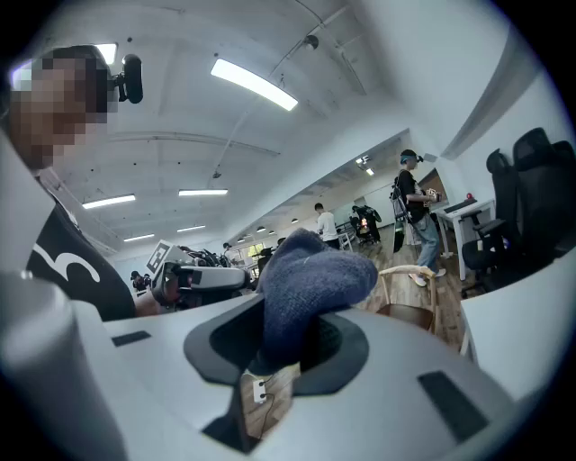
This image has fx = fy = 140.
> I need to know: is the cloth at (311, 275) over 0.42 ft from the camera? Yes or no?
No
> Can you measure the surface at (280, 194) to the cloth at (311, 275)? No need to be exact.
About 12 ft
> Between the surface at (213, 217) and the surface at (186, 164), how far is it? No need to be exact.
About 10 ft
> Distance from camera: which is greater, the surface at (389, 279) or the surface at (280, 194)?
The surface at (280, 194)
